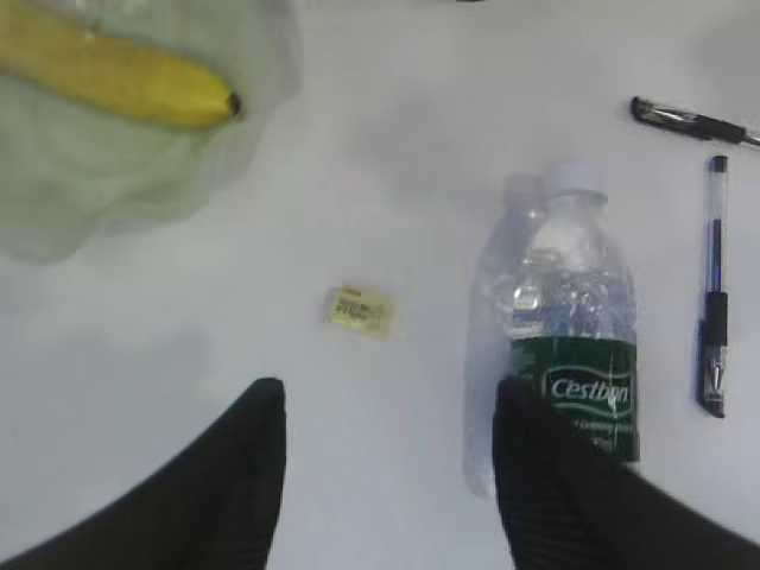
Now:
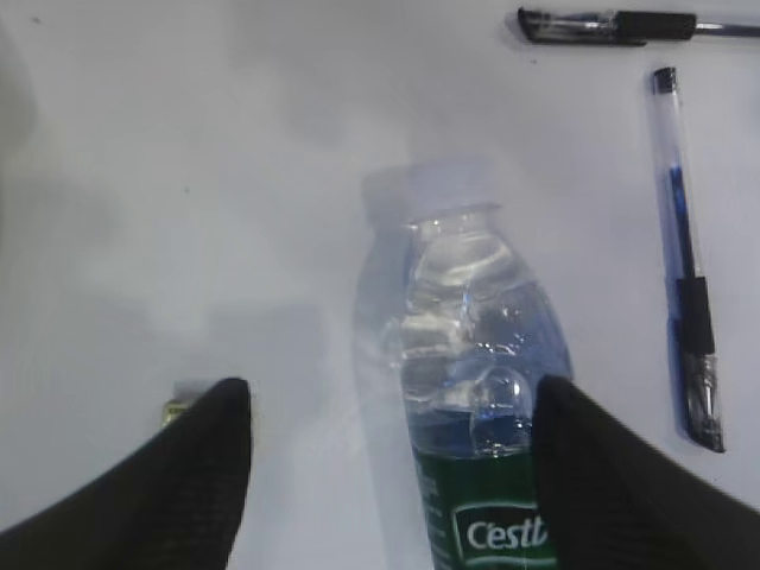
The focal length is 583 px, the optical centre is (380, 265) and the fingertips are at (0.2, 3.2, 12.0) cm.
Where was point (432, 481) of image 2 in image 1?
[531, 355]
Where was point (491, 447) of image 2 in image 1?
[583, 332]
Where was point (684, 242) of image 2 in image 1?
[716, 268]
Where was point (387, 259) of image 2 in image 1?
[510, 233]
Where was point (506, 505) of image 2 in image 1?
[585, 369]
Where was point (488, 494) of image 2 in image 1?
[574, 361]
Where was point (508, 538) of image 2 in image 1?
[581, 391]
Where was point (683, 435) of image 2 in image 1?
[694, 403]
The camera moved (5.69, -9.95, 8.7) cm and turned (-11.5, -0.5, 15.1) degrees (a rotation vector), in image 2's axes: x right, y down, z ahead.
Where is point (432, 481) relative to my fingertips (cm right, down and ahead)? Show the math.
In image 1: (531, 355)
Lens distortion: small
Without the rotation = (531, 355) rotated by (11.5, 0.5, -15.1) degrees = (539, 196)
Parallax in y = 196 - 481 = -285 px
Pixels from centre = 196 - 265 = -69 px
Depth = (focal length * move down - pixels from centre * move ahead) / parallax = (583 * (-9.95) - (-69) * 8.7) / (-285) = (-5800.85 - (-600.3)) / (-285) = -5200.55 / (-285) = 18.2 cm
Right of the camera = (x - centre x) * depth / focal length = (432 - 380) * 18.2 / 583 = 1.6 cm
Down from the camera = (y - centre y) * depth / focal length = (481 - 265) * 18.2 / 583 = 6.7 cm
From the fingertips = (right, down, depth) - fingertips = (1.6, 6.7, 18.2) - (0.2, 3.2, 12.0) = (1.4, 3.5, 6.2) cm
If I closed now, would that point be between the fingertips? no
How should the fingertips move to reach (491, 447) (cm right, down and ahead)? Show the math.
In image 1: (583, 332)
Lens distortion: small
Without the rotation = (583, 332) rotated by (11.5, 0.5, -15.1) degrees = (585, 159)
Parallax in y = 159 - 447 = -288 px
Pixels from centre = 159 - 265 = -106 px
Depth = (focal length * move down - pixels from centre * move ahead) / parallax = (583 * (-9.95) - (-106) * 8.7) / (-288) = (-5800.85 - (-922.2)) / (-288) = -4878.65 / (-288) = 16.9 cm
Right of the camera = (x - centre x) * depth / focal length = (491 - 380) * 16.9 / 583 = 3.2 cm
Down from the camera = (y - centre y) * depth / focal length = (447 - 265) * 16.9 / 583 = 5.3 cm
From the fingertips = (right, down, depth) - fingertips = (3.2, 5.3, 16.9) - (0.2, 3.2, 12.0) = (3.0, 2.1, 4.9) cm
If I closed now, would that point be between the fingertips? no
